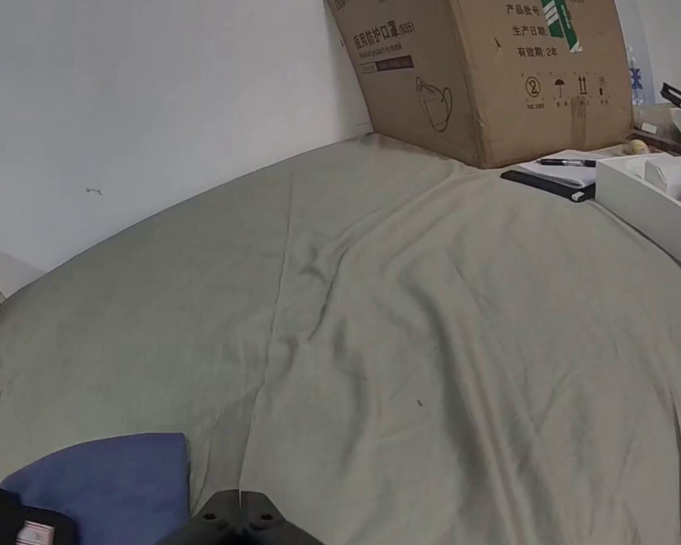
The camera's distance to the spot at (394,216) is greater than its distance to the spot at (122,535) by 14.5 inches.
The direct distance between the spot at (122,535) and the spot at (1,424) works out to 14.5 inches.
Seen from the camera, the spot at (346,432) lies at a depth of 9.7 inches.
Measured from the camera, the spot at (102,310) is 20.9 inches away.
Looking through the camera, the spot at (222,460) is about 9.4 inches away.
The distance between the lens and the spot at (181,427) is 10.8 inches.
